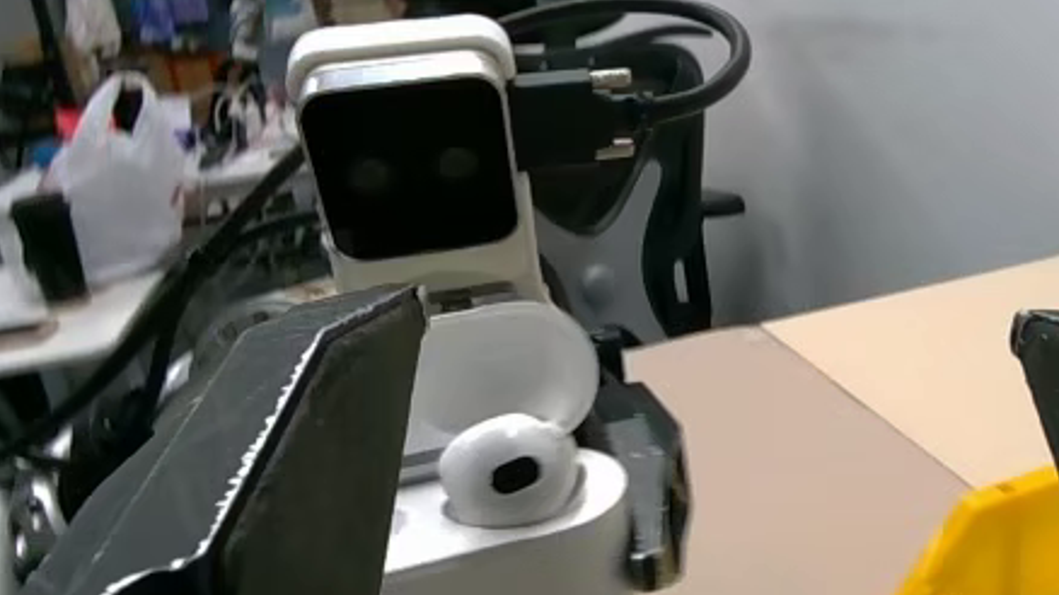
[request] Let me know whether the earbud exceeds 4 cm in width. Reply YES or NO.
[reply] NO
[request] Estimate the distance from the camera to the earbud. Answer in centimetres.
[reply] 17.6 cm
